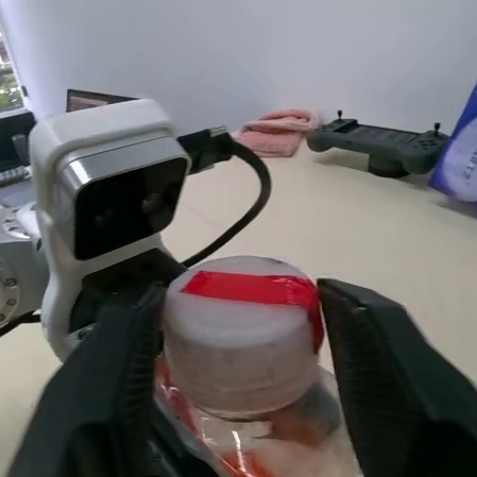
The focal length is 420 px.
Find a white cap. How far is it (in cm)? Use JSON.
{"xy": [239, 358], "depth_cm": 9.2}
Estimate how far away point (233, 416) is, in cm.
9.7
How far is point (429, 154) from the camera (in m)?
0.56
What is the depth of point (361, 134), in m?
0.66
